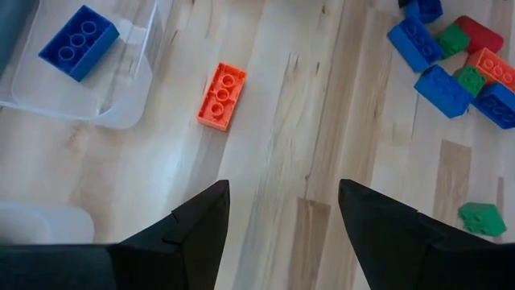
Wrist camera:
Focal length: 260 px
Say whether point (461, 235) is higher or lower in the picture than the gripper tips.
lower
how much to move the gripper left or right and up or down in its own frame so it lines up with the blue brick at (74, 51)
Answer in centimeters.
left by 18.4 cm, up by 5.7 cm
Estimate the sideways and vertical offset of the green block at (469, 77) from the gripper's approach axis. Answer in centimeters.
right by 25.4 cm, up by 2.7 cm
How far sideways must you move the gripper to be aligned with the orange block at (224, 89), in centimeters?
left by 4.7 cm
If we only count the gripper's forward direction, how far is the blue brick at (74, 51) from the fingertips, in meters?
0.160 m
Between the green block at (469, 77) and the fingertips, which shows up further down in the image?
the fingertips
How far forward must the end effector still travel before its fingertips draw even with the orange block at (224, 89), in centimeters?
17.3 cm
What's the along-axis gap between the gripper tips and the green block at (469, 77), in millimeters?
240 mm
